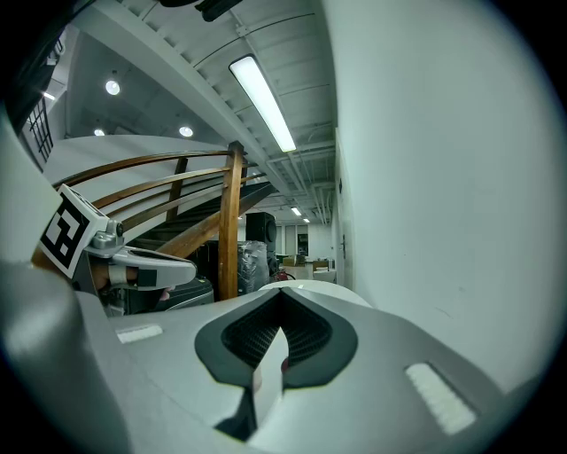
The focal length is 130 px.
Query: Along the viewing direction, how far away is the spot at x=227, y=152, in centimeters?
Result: 136.7 cm
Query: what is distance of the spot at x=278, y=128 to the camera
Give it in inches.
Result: 46.6 in
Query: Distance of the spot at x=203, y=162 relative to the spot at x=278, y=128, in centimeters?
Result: 194.7 cm
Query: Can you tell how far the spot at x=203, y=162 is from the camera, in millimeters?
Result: 2321 mm
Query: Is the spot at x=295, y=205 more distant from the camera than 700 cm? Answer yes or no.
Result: no
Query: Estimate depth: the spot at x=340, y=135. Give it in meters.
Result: 1.028 m
